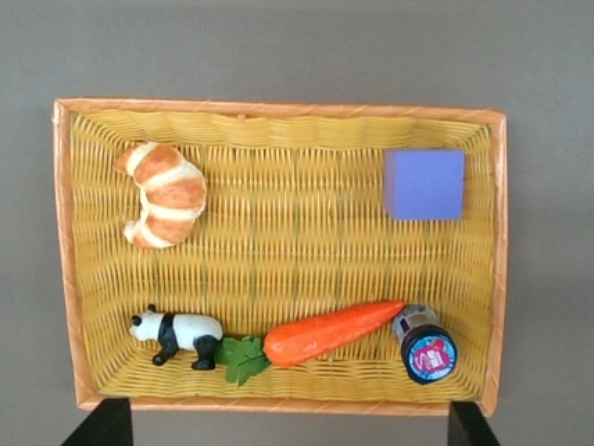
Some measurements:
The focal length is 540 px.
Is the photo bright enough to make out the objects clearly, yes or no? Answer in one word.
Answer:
Yes
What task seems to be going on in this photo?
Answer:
A gripper seems to be positioned over a basket to pick up or place small items.
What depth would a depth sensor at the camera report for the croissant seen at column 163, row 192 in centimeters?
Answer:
48.9 cm
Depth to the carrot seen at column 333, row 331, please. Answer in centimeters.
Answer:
52.2 cm
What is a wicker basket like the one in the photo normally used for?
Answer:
It is normally used for holding or carrying things.
